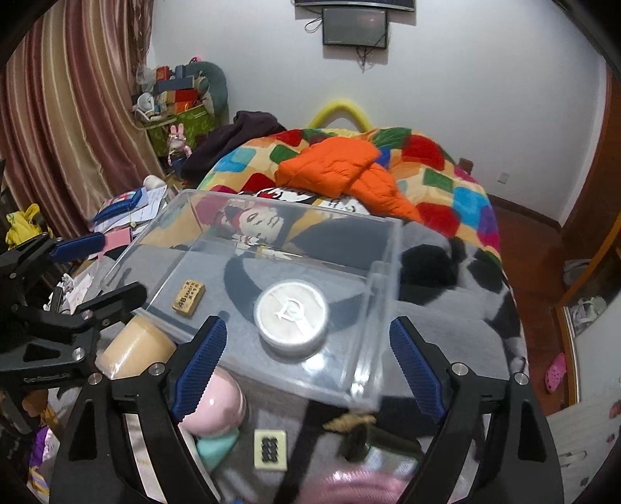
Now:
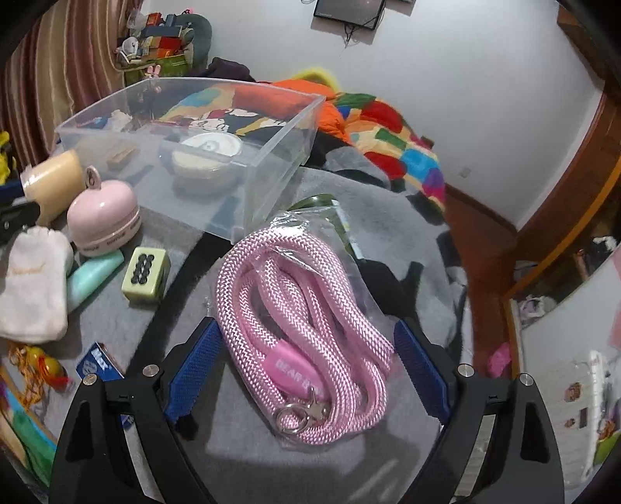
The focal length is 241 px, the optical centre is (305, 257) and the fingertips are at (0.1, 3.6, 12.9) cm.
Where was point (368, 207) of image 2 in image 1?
[449, 336]
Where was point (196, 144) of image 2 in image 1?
[279, 310]
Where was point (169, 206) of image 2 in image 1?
[267, 374]
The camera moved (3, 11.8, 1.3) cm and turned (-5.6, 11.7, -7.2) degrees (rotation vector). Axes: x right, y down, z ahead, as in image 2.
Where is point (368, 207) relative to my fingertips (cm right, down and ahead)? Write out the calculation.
Match in image 1: (449, 336)
Lens distortion: too large to triangulate
Depth ≈ 21.3 cm
Right of the camera ≈ 5.8 cm
Down from the camera ≈ -4.6 cm
From the fingertips = (right, down, depth) − fingertips = (5.8, -4.6, 21.3) − (0.1, 3.6, 12.9) = (5.7, -8.2, 8.4) cm
Between the fingers? no
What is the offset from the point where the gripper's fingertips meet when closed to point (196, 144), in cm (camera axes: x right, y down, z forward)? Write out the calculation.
Match in image 1: (279, 310)
Lens distortion: too large to triangulate
Depth ≈ 18.3 cm
Right of the camera ≈ -9.8 cm
Down from the camera ≈ -10.1 cm
From the fingertips = (right, down, depth) − fingertips = (-9.8, -10.1, 18.3) − (0.1, 3.6, 12.9) = (-9.9, -13.7, 5.4) cm
Between the fingers? no
